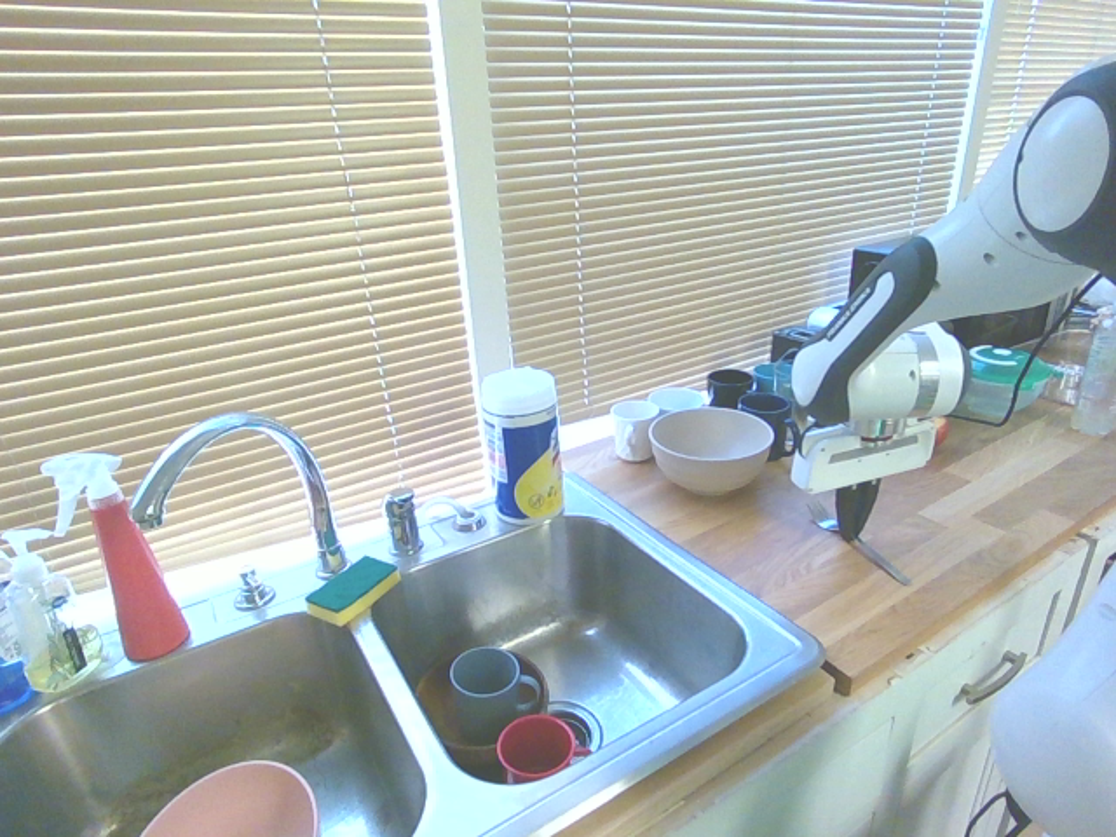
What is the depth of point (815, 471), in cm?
84.7
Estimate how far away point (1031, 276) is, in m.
0.52
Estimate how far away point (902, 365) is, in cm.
70.4
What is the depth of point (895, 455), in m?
0.88
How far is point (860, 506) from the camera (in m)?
0.92
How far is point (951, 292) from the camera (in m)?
0.56
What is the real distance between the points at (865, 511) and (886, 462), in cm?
7.6
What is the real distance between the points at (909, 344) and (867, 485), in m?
0.25
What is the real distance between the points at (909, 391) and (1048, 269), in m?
0.22
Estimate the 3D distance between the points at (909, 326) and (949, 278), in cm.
6.2
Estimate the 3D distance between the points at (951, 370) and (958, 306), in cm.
16.1
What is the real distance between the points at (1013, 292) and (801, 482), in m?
0.37
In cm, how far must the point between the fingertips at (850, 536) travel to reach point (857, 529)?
1.4
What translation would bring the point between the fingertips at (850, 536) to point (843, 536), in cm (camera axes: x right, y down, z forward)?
-1.3, -0.1, -0.9
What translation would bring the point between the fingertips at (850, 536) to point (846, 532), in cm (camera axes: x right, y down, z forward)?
-1.3, -0.8, -2.0
